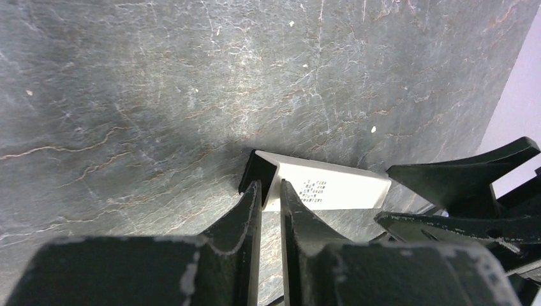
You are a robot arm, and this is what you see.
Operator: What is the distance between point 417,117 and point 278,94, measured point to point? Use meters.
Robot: ~0.21 m.
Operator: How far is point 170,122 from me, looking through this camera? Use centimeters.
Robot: ~12 cm.
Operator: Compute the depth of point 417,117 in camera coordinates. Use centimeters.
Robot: ~30 cm.
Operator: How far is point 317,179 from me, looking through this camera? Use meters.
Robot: ~0.17 m.
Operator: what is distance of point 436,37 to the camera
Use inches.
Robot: ~10 in.
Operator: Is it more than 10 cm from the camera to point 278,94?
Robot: Yep.
